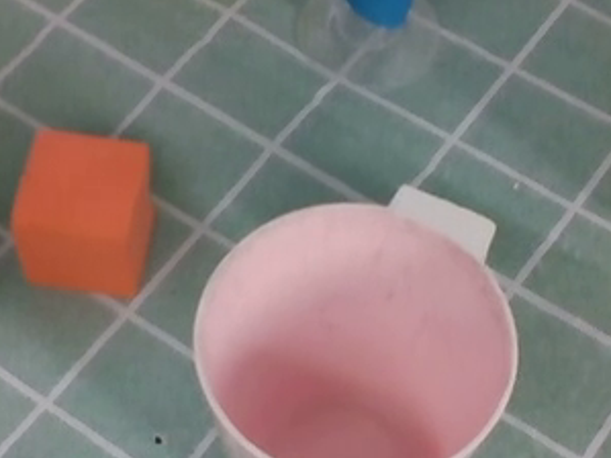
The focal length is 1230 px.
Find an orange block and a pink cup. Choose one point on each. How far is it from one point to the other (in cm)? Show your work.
Orange block: at (82, 211), depth ≈ 38.1 cm
Pink cup: at (354, 330), depth ≈ 36.1 cm
Gap in the image plane ≈ 9.0 cm
Depth gap = 38.1 - 36.1 = 2.0 cm
Total distance = √(gap in the image plane² + depth gap²) = √(9.0² + 2.0²) = 9.2 cm
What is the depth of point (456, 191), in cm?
43.4
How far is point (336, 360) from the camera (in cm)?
37.4
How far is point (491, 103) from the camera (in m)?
0.452
